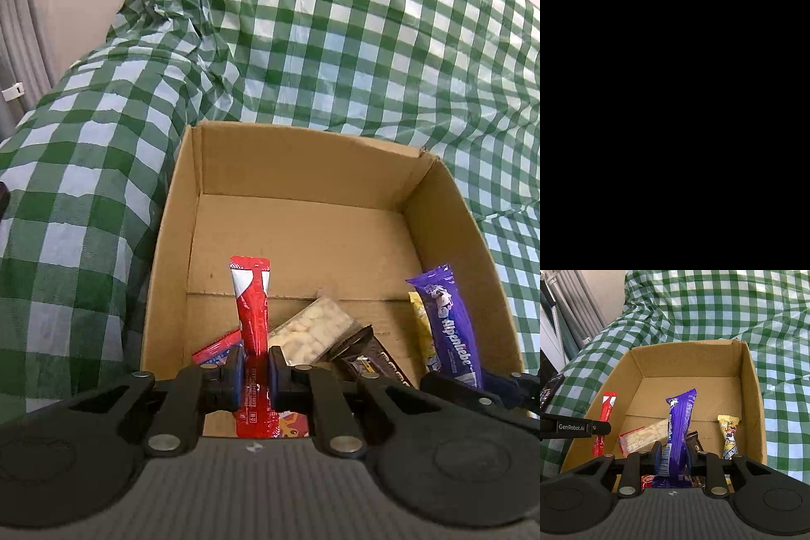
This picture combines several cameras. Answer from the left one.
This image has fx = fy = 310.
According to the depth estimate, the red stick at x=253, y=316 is 15.0 cm from the camera.
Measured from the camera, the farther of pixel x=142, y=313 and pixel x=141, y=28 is pixel x=141, y=28.
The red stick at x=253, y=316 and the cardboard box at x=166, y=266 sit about 9.0 cm from each other.
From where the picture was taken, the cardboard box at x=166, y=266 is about 20.7 cm away.
